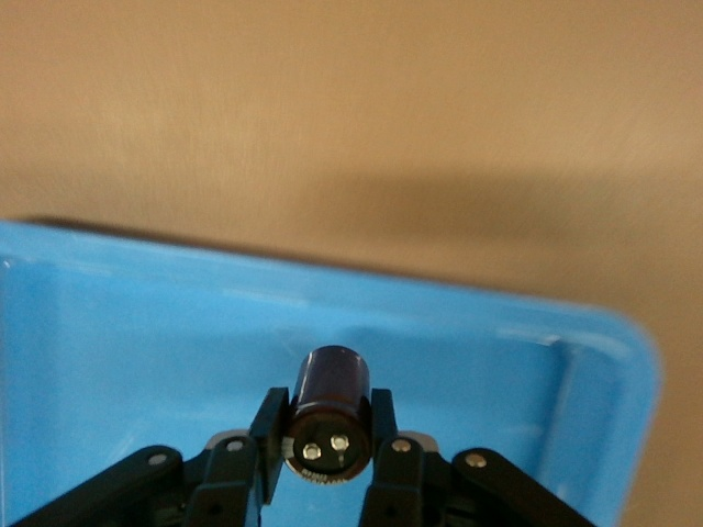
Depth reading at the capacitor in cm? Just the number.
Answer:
12.8
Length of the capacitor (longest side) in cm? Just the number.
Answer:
4.9
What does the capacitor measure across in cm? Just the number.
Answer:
2.6
